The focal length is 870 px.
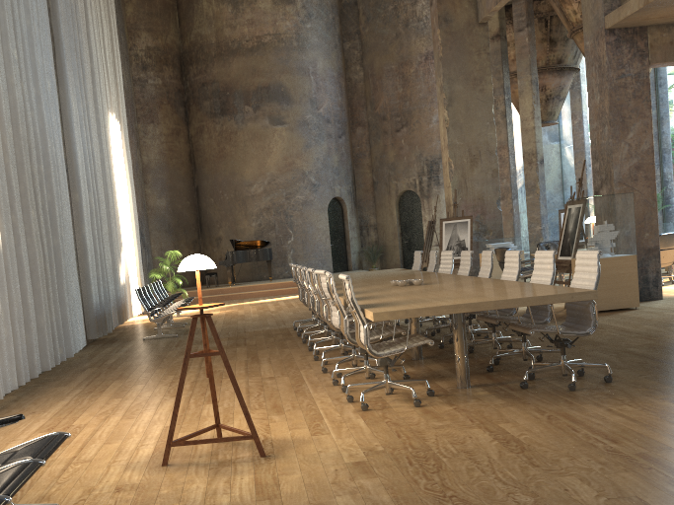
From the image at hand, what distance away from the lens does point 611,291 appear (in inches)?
463

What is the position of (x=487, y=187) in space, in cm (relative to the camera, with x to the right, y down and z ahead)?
(331, -140, 1964)

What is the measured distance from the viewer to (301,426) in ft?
19.9

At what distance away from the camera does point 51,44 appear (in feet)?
44.7

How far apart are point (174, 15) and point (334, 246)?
28.1 feet

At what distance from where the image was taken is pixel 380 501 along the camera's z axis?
4170 millimetres

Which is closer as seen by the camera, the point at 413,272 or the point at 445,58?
the point at 413,272

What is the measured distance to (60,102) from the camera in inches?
543

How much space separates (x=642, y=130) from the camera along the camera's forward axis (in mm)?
12761

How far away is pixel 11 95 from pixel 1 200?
1682mm

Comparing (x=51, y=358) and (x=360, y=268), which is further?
(x=360, y=268)

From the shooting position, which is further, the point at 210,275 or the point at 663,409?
the point at 210,275

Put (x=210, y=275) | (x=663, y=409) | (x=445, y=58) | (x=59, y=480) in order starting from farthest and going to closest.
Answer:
(x=210, y=275), (x=445, y=58), (x=663, y=409), (x=59, y=480)

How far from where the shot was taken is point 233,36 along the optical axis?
25596 mm

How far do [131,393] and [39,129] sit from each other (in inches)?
182

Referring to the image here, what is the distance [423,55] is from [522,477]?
75.3 ft

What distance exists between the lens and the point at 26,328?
9.35 meters

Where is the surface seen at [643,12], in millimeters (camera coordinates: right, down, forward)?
(3963, -3095, 11886)

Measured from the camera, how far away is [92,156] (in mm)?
15229

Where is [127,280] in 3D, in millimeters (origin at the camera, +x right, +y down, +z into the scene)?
(-4393, 586, 17961)

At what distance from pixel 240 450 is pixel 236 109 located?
21.0 metres

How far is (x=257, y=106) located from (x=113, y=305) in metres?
11.1

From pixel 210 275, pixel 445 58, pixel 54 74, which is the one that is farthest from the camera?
pixel 210 275
